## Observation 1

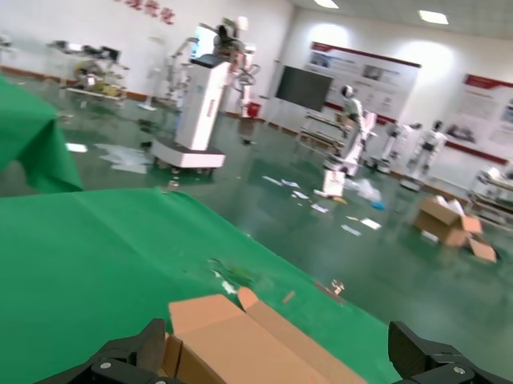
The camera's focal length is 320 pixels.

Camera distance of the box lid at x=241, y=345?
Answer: roughly 0.43m
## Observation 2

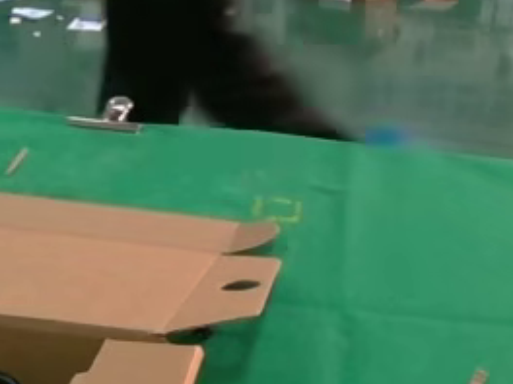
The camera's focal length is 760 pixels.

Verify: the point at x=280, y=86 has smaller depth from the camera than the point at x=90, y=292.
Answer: no
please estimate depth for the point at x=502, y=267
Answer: roughly 0.56m
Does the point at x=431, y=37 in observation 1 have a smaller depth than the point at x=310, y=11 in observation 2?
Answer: no
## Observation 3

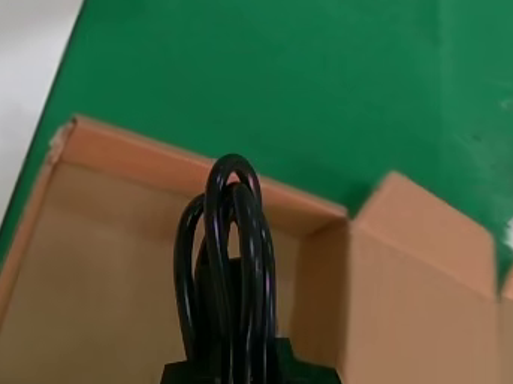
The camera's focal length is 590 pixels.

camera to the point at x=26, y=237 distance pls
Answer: roughly 0.31m
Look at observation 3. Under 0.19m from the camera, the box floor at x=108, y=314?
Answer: no
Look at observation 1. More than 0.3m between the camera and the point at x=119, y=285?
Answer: yes
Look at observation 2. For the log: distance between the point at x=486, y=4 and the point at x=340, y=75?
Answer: roughly 1.45m
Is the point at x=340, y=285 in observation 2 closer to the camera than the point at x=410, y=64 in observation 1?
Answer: yes
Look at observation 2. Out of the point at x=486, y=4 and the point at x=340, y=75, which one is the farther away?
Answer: the point at x=486, y=4
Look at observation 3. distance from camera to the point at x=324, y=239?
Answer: roughly 0.38m
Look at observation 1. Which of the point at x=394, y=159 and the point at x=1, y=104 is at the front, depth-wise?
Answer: the point at x=1, y=104
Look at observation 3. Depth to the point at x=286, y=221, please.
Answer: roughly 0.39m
